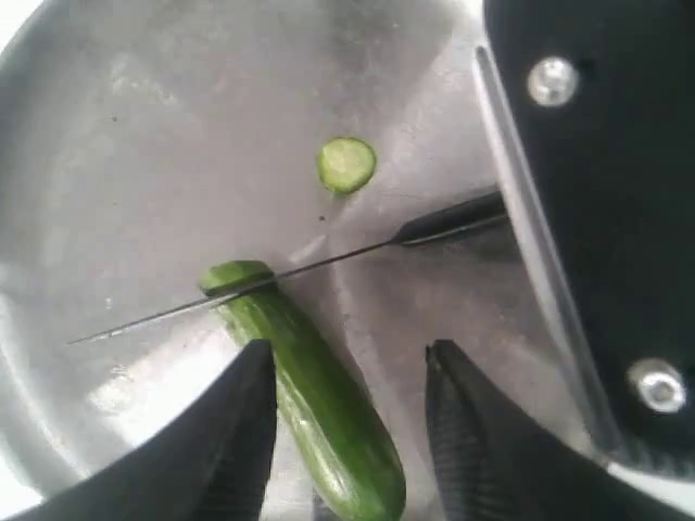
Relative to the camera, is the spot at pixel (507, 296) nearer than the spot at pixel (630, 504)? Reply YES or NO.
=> NO
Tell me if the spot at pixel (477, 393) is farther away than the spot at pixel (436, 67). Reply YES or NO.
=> NO
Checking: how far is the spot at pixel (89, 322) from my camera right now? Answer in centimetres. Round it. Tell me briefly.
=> 19 centimeters, roughly.
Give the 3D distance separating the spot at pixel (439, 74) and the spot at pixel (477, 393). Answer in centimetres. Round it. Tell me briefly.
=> Just about 16 centimeters.
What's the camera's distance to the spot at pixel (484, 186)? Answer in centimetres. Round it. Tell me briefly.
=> Estimated at 21 centimeters.
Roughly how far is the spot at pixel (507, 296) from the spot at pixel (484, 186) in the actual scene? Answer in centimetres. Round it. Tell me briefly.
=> approx 4 centimeters
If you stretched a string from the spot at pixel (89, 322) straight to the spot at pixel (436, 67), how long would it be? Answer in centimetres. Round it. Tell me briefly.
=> roughly 17 centimeters
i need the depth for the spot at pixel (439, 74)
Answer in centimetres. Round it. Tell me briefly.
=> Roughly 22 centimeters.
